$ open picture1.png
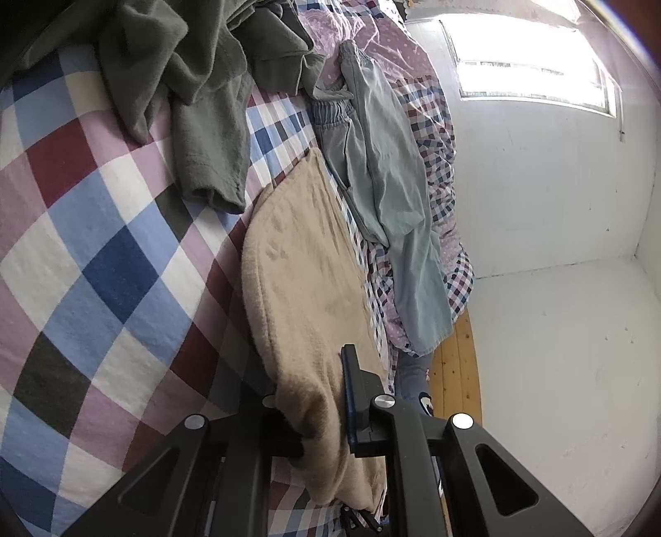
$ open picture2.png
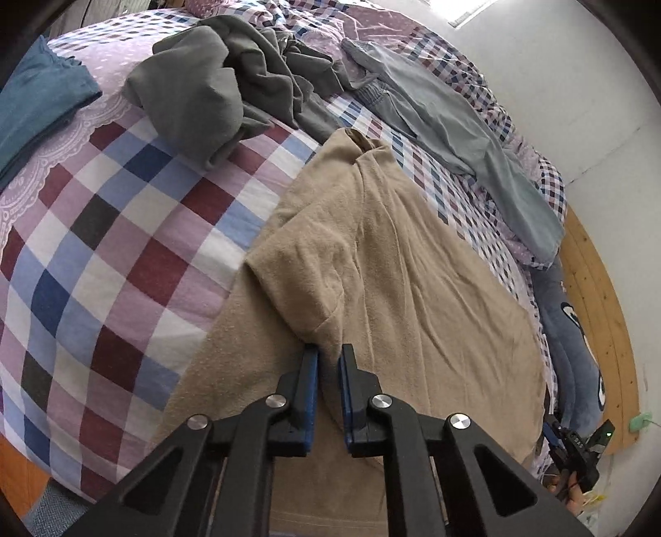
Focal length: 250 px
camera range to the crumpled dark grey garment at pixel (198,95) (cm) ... 8.5
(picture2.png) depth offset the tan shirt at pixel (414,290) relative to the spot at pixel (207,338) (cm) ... 7.4
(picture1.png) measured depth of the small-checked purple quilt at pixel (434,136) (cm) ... 61.2
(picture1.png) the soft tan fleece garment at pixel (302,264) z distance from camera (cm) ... 22.5
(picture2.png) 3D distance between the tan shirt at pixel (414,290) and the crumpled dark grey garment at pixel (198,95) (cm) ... 18.1
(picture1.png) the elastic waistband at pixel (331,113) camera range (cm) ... 33.8
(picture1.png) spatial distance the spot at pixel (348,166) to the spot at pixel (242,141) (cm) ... 31.8
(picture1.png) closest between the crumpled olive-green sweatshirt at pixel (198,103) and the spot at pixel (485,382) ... crumpled olive-green sweatshirt at pixel (198,103)
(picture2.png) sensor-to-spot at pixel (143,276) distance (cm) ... 9.6
